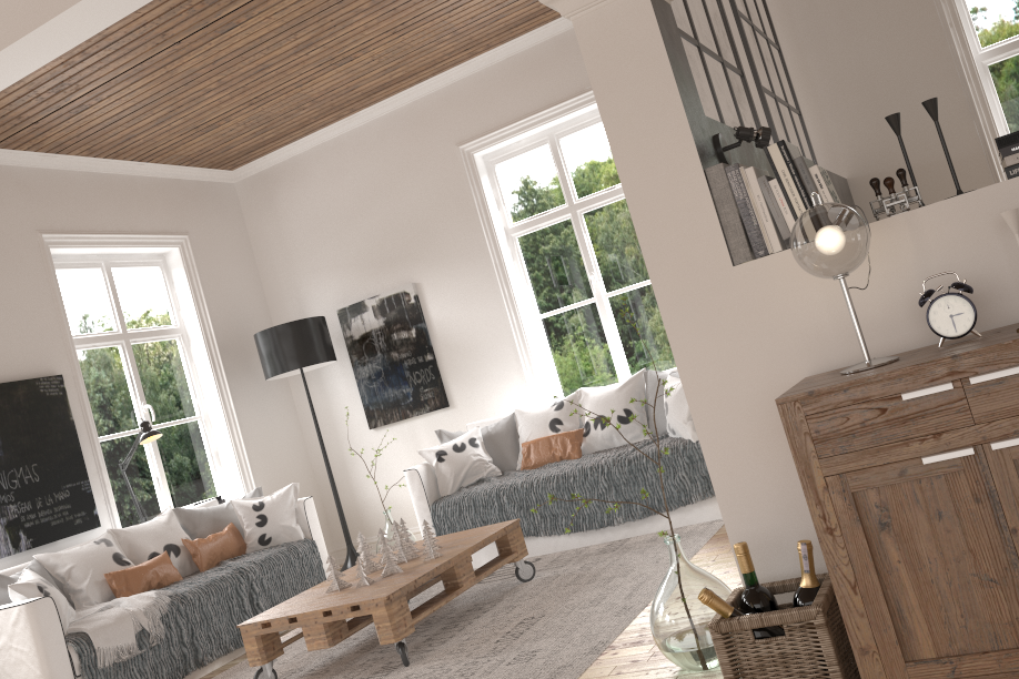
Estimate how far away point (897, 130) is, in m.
2.510
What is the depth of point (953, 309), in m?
2.231
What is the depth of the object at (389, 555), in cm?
427.5
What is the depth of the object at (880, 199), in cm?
255.5
